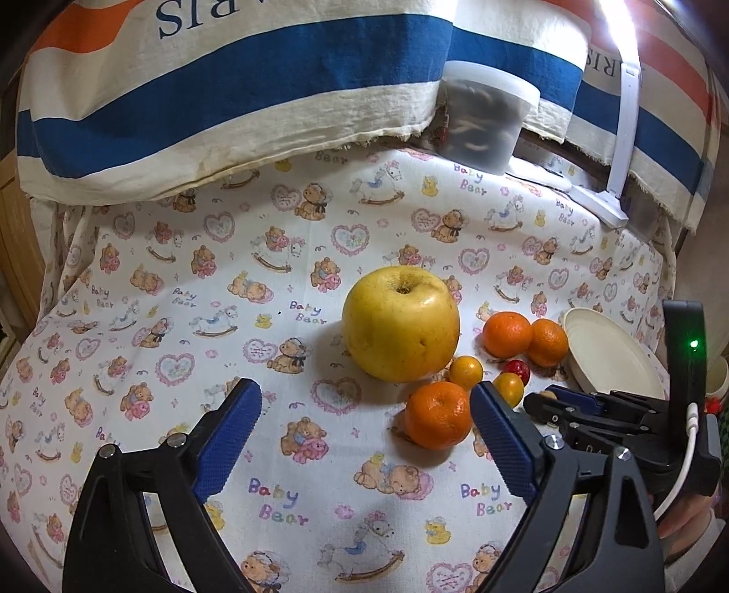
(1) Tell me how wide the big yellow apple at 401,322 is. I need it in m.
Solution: 0.080 m
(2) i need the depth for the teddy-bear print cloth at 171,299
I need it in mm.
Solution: 239 mm
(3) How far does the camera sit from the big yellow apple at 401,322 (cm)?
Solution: 16.8 cm
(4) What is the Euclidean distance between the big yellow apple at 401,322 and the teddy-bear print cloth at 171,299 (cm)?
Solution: 23.2 cm
